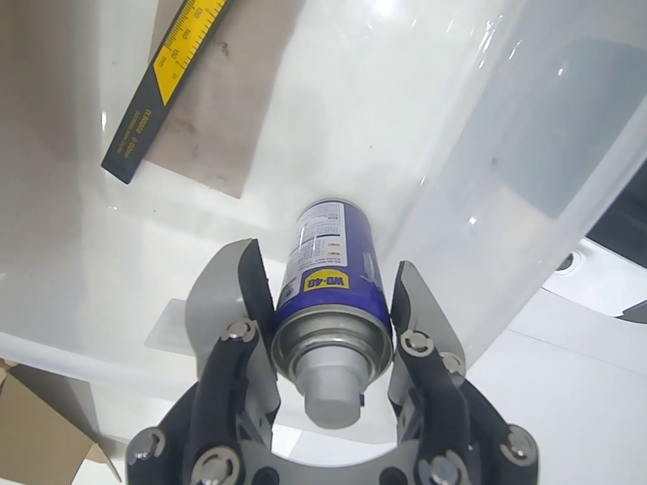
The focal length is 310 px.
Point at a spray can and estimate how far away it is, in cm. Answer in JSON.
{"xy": [331, 347], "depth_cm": 10.0}
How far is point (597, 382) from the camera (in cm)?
125.5
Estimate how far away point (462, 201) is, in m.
0.171
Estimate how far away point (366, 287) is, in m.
0.112
